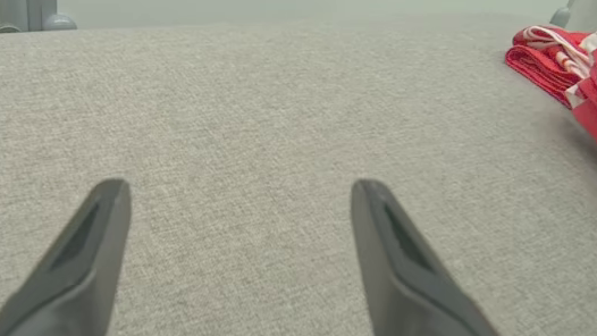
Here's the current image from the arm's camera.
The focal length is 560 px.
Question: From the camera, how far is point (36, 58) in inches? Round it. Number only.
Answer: 12

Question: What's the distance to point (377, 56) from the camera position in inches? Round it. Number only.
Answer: 16

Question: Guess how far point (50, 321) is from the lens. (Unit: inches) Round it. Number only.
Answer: 3

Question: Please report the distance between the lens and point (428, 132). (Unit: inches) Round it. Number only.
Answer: 12

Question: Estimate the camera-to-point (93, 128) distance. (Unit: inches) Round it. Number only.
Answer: 10

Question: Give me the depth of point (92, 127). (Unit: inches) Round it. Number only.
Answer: 10

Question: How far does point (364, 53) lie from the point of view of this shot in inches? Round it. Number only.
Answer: 16

